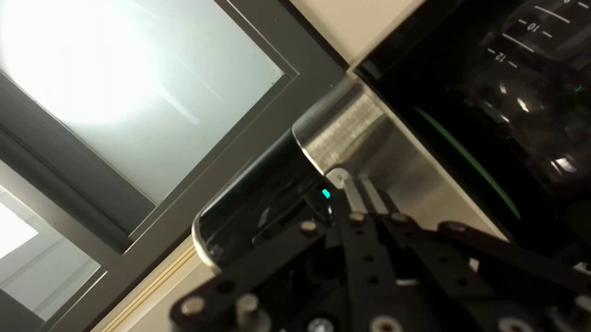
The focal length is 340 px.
**Question:** Quick one: depth of the spot at pixel (332, 45), in mm? Use a full sentence.
**Answer:** The distance from the camera to the spot at pixel (332, 45) is 533 mm.

**Question:** Between the spot at pixel (300, 234) and the spot at pixel (575, 47), what's closest to the camera? Use a full sentence.
**Answer:** Of the spot at pixel (300, 234) and the spot at pixel (575, 47), the camera is closer to the spot at pixel (300, 234).

**Question:** How far away does the spot at pixel (77, 216) sit from the point where this was shot, in mm? Use a full sentence.
**Answer:** The camera is separated from the spot at pixel (77, 216) by 626 mm.

**Question:** depth from camera for the spot at pixel (283, 103)
Use mm. Use a full sentence.
**Answer:** From the viewpoint of this photo, the spot at pixel (283, 103) is 568 mm away.

**Question:** i need the depth for the spot at pixel (246, 81)
Use mm. Use a full sentence.
**Answer:** The spot at pixel (246, 81) lies at roughly 603 mm from the camera.

**Question:** Depth to the spot at pixel (269, 59), please. Use mm. Use a full sentence.
**Answer:** The distance from the camera to the spot at pixel (269, 59) is 577 mm.

**Question:** Any idea how far the spot at pixel (283, 103) is from the spot at pixel (269, 59), in mm? Reply in plain English.
**Answer:** Straight-line distance, the spot at pixel (283, 103) to the spot at pixel (269, 59): 81 mm.

